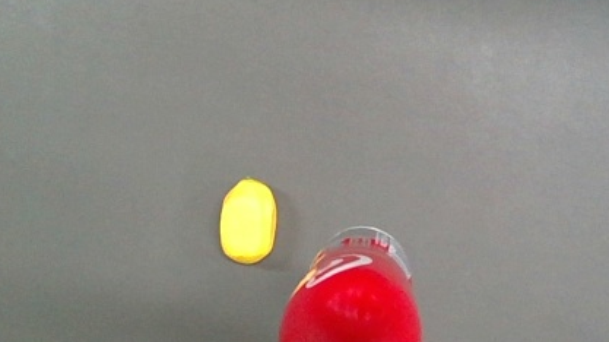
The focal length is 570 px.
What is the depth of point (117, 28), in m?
0.55
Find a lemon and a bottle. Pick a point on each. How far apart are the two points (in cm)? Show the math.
Lemon: pixel (247, 221), depth ≈ 52.2 cm
Bottle: pixel (346, 317), depth ≈ 16.9 cm
Gap across the image ≈ 10.5 cm
Depth gap = 52.2 − 16.9 = 35.3 cm
Distance = √(gap across the image² + depth gap²) = √(10.5² + 35.3²) = 36.8 cm
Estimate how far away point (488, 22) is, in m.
0.55
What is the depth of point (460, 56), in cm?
55.0
